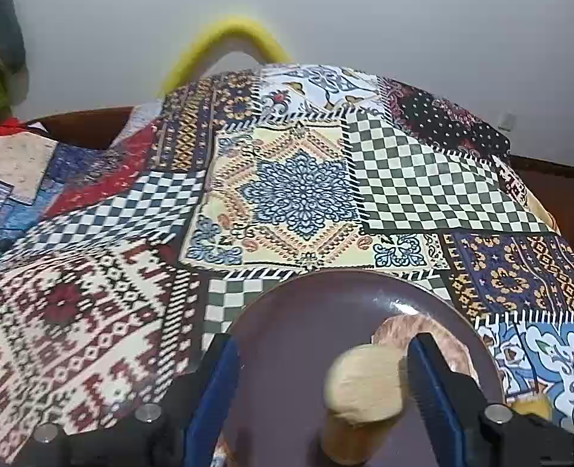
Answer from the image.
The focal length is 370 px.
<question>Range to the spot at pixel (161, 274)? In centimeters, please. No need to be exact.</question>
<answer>29</answer>
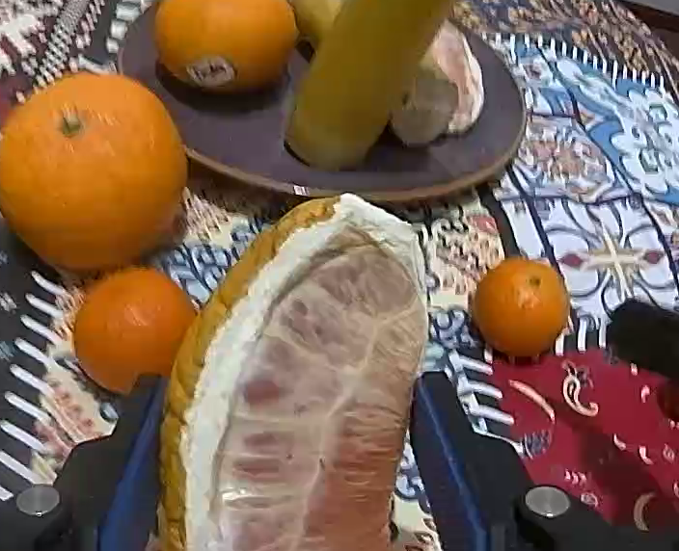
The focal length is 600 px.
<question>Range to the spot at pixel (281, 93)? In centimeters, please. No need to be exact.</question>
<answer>26</answer>
